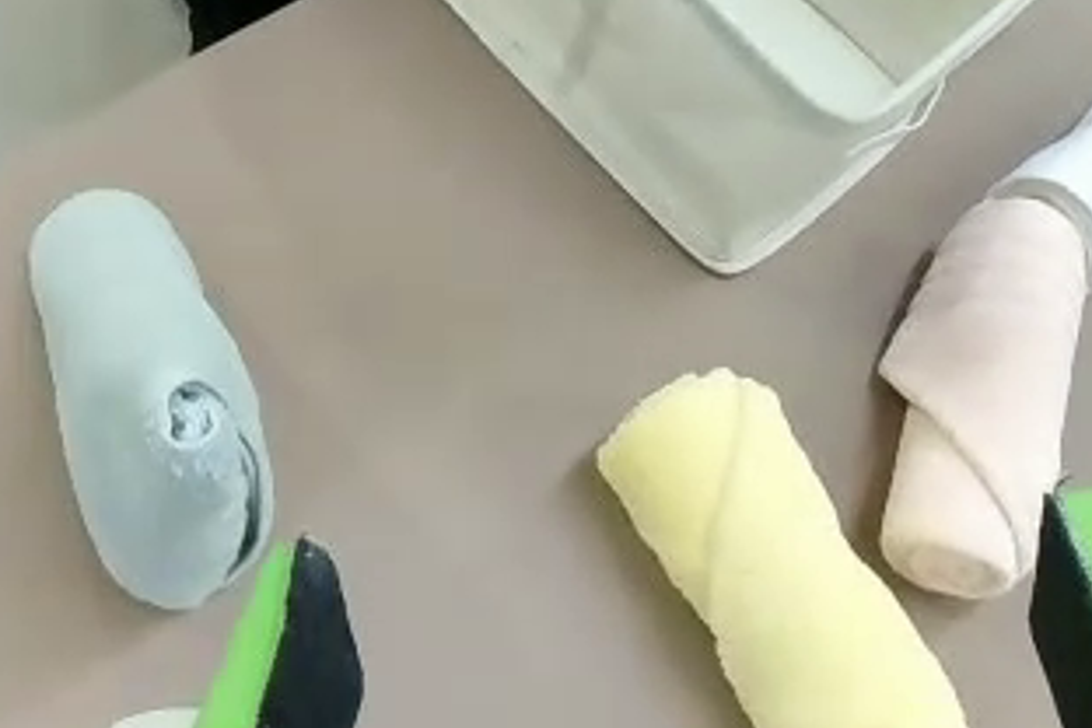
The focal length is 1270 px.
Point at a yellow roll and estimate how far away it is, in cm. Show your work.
Pixel: (792, 610)
Edge pixels: (714, 656), (870, 570)
Apparent span = sqrt((870 - 714)^2 + (656 - 570)^2) = 178 px
Actual span: about 7.6 cm
Depth = focal length * actual span / apparent span = 1270 * 7.6 / 178 = 54.2 cm
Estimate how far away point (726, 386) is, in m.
0.549
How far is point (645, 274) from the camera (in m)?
0.650
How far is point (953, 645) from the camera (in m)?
0.591
